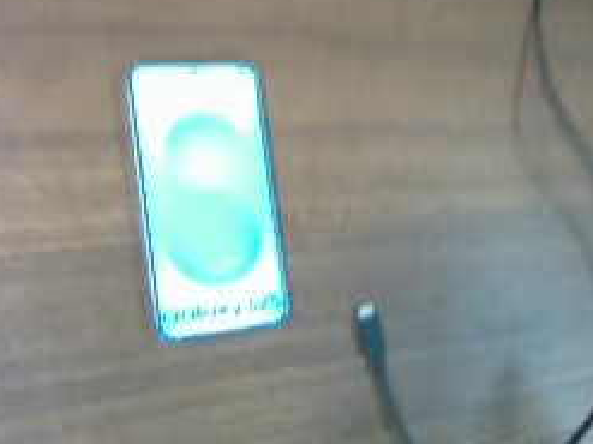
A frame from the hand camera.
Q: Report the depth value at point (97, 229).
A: 43.0 cm.
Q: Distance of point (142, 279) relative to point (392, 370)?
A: 15.5 cm.
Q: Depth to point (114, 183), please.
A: 43.6 cm.
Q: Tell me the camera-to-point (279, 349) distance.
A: 45.2 cm.
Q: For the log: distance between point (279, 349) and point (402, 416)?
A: 8.8 cm.
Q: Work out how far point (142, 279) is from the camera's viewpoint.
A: 43.3 cm.
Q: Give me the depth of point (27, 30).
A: 43.3 cm.
